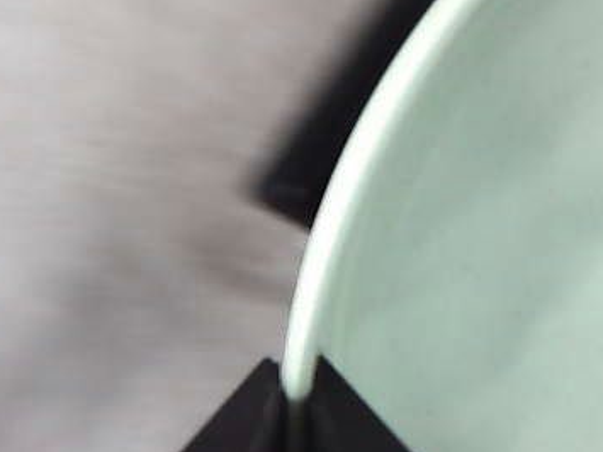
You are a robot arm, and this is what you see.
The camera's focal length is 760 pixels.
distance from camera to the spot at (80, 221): 402 mm
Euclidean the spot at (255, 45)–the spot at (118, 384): 180 mm
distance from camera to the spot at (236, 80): 378 mm
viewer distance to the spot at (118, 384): 374 mm
